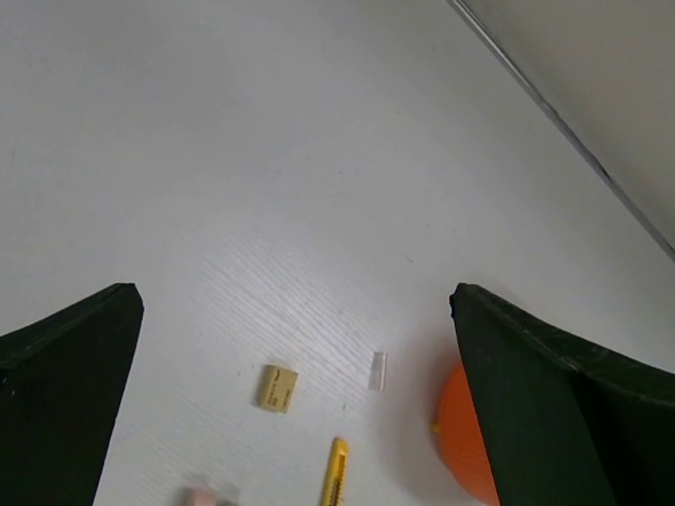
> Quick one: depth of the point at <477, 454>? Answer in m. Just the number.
0.42
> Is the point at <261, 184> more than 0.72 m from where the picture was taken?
no
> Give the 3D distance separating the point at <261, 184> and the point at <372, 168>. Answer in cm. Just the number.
11
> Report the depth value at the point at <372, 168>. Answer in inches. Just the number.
19
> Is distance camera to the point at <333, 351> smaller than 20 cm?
no
